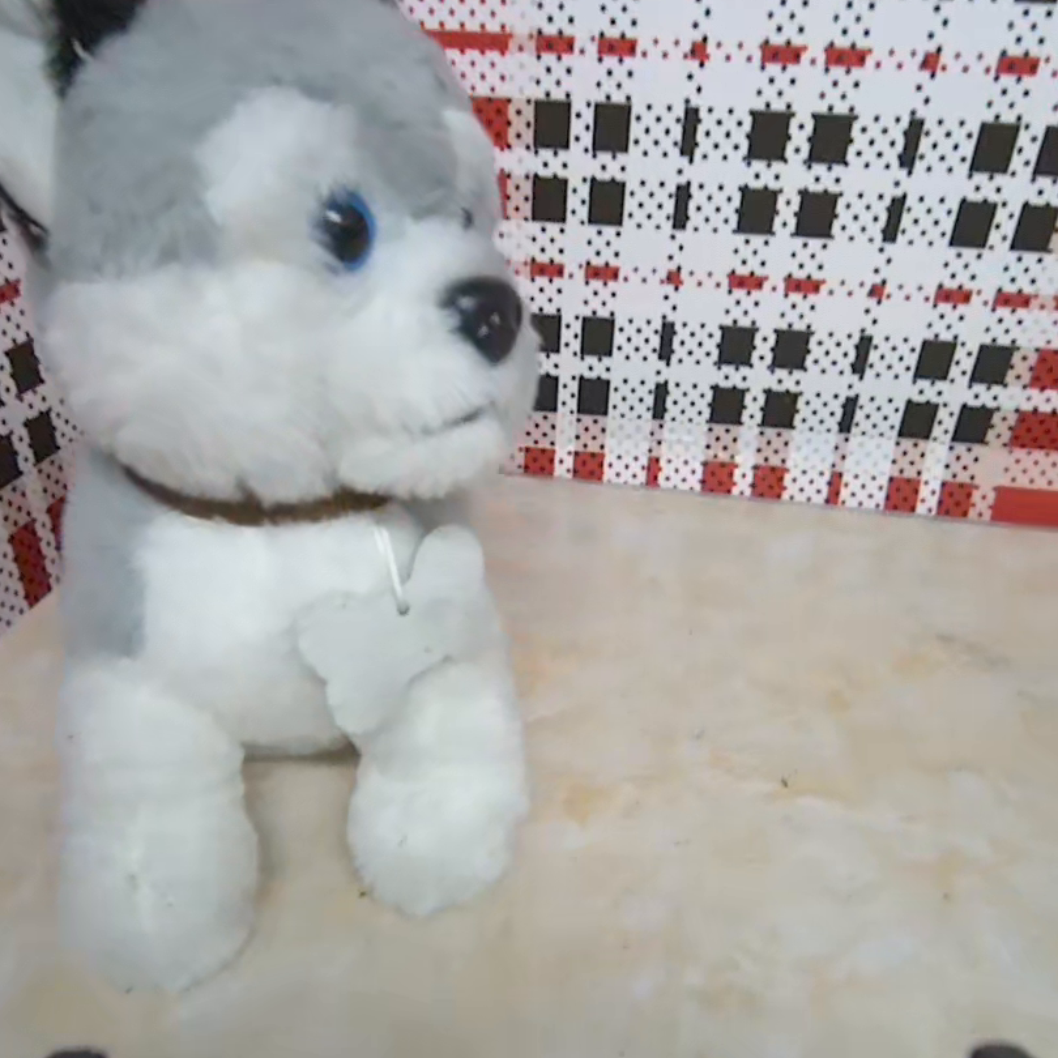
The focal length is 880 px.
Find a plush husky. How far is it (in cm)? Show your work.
Position in the image: (264, 432)
Edges: (77, 432), (539, 351)
Apparent size = √((539 - 77)² + (432 - 351)²) = 469 px
Actual size ≈ 9.9 cm
Depth = focal length · actual size / apparent size = 880 · 9.9 / 469 = 18.6 cm
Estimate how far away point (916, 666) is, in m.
0.37
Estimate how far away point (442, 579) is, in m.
0.23
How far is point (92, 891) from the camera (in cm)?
22.7
